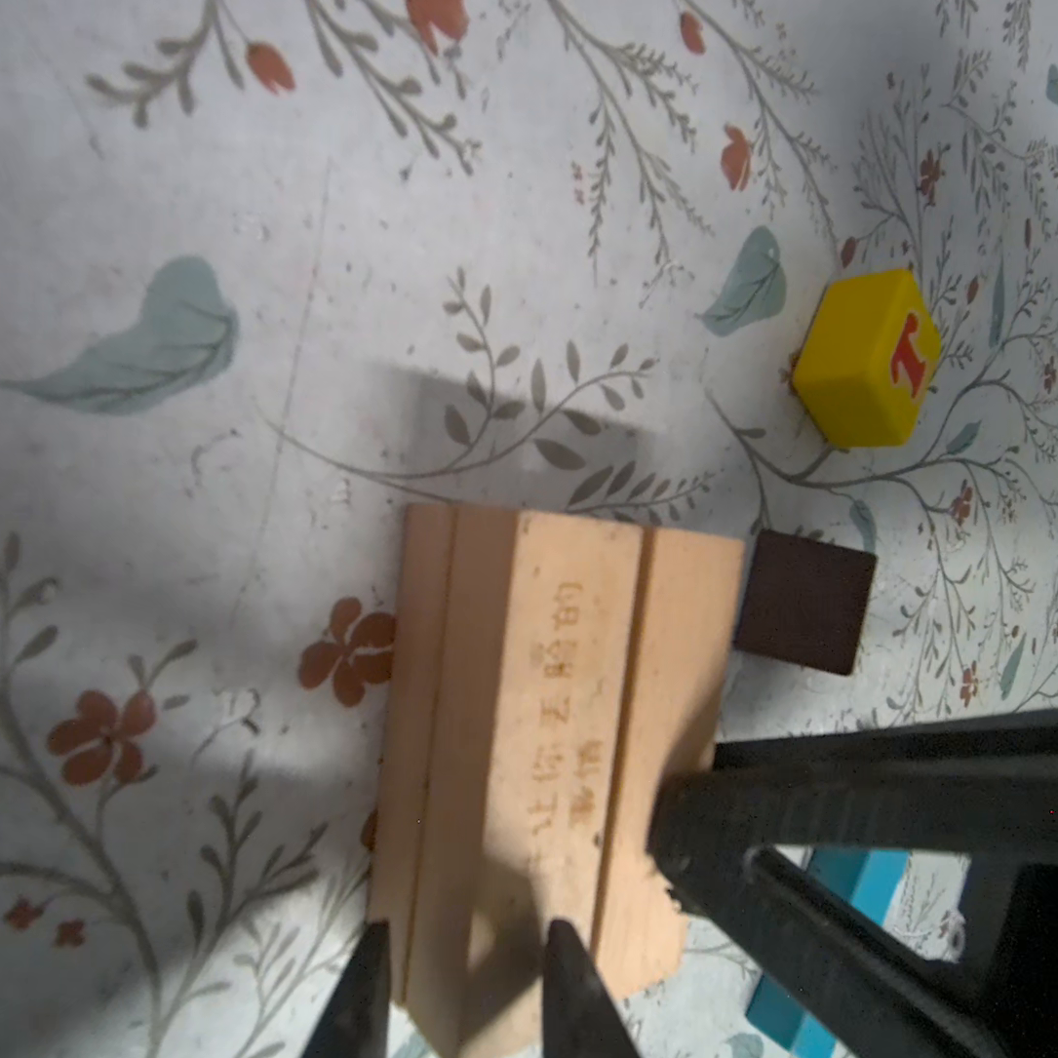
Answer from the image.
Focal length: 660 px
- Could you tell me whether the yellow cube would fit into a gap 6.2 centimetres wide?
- Yes.
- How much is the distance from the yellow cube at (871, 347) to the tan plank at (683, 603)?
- Roughly 9.3 centimetres.
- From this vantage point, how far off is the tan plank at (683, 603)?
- Roughly 10.6 centimetres.
